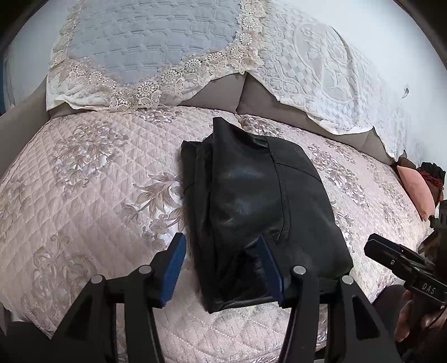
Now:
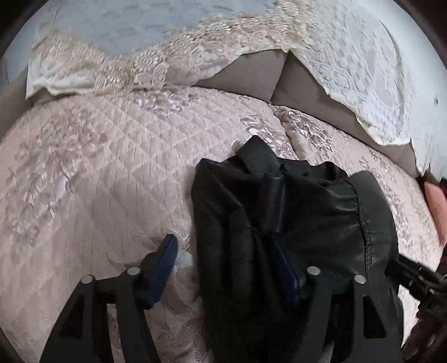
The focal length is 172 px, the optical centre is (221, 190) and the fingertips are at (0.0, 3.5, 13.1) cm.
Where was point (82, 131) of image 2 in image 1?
[109, 133]
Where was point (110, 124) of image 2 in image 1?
[128, 130]
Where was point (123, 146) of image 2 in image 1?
[139, 141]
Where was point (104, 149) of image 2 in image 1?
[128, 143]
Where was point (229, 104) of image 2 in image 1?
[203, 116]
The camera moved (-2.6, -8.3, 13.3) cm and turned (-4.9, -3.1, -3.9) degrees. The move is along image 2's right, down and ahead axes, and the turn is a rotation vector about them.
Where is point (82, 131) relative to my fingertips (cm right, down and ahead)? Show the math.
Same point in image 1: (109, 133)
Lens distortion: too large to triangulate
Estimated depth ≈ 16.7 cm
Right of the camera ≈ -18.9 cm
Down from the camera ≈ -8.1 cm
Offset = (right, down, depth) - fingertips = (-18.9, -8.1, 16.7) - (0.0, 3.5, 13.1) = (-18.9, -11.6, 3.6) cm
Would the fingertips close on that exact spot? no
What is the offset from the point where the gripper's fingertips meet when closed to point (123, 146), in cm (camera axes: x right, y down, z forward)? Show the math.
Same point in image 1: (139, 141)
Lens distortion: large, but it has little effect on this depth
With the camera's turn undone = (139, 141) rotated by (4.9, 3.1, 3.9) degrees = (152, 121)
Shift in x = 152 - 123 = 29 px
Pixels from centre = 152 - 221 = -69 px
Depth = (focal length * move right - pixels from centre * move ahead) / shift = (172 * (-2.6) - (-69) * 13.3) / 29 = (-447.2 - (-917.7)) / 29 = 470.5 / 29 = 16.2 cm
Right of the camera ≈ -10.8 cm
Down from the camera ≈ -4.8 cm
Offset = (right, down, depth) - fingertips = (-10.8, -4.8, 16.2) - (0.0, 3.5, 13.1) = (-10.8, -8.3, 3.1) cm
Would the fingertips close on that exact spot? no
